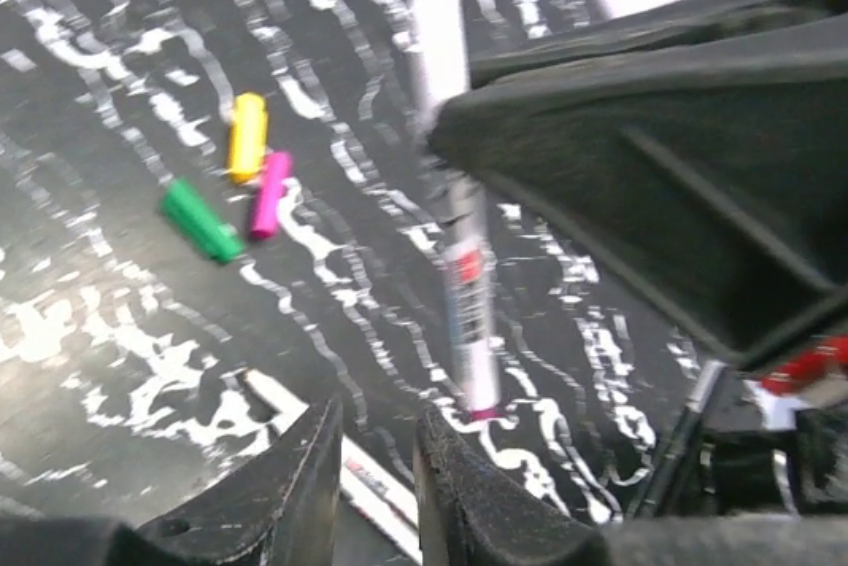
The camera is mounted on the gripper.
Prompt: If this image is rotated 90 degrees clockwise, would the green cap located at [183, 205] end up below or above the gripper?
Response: above

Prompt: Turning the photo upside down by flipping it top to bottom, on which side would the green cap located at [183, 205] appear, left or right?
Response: left

